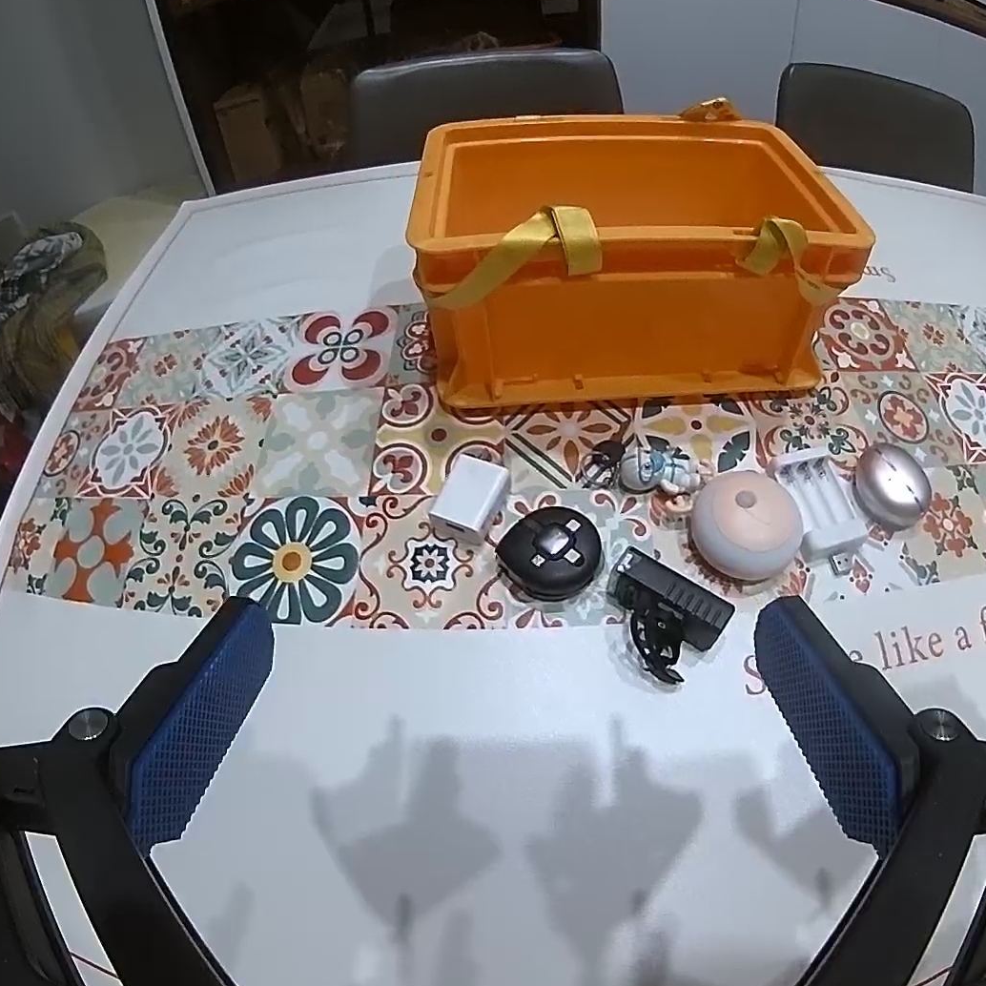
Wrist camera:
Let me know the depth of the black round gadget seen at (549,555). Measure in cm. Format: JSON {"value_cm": 32.6}
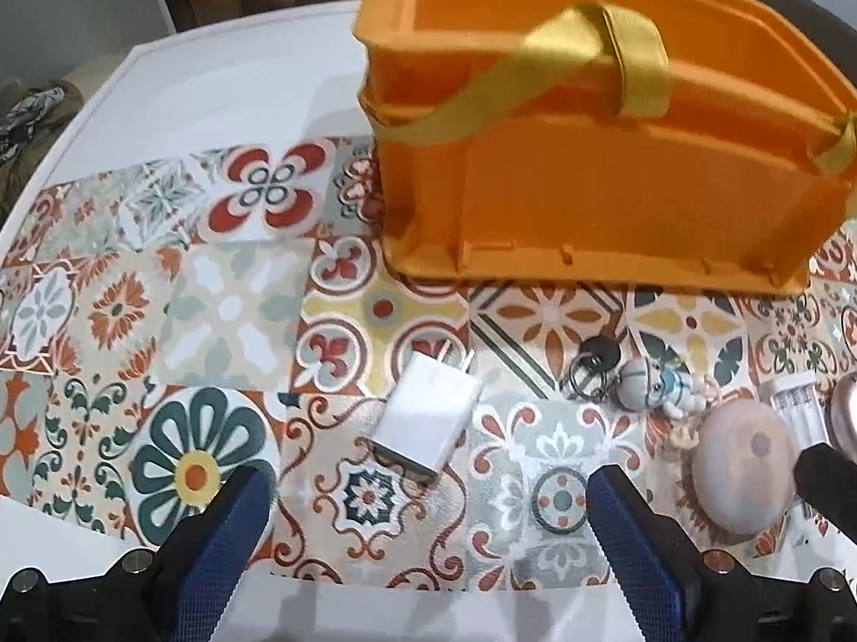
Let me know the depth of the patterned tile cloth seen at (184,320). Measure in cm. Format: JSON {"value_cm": 24.4}
